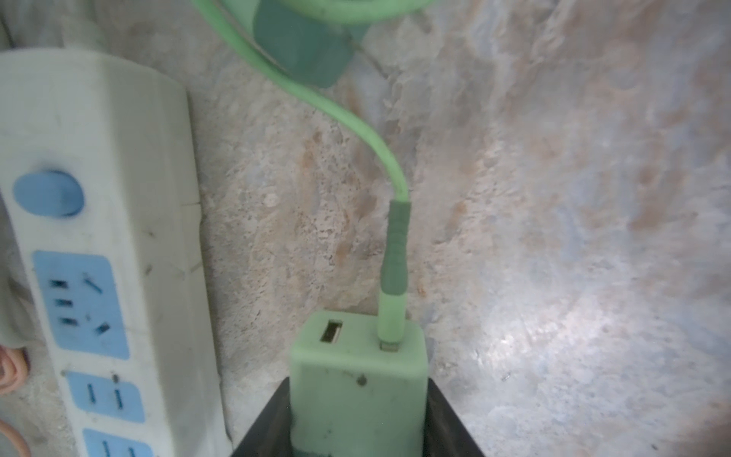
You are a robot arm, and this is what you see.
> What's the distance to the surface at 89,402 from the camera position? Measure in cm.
It's roughly 9.1 cm from the lens.
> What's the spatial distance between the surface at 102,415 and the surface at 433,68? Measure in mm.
roughly 154 mm
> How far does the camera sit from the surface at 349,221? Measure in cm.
8.5 cm from the camera.
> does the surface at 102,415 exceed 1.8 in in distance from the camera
Yep.
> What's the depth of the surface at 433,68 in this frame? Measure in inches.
Looks like 2.8 in.
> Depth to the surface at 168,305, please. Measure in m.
About 0.083 m from the camera.
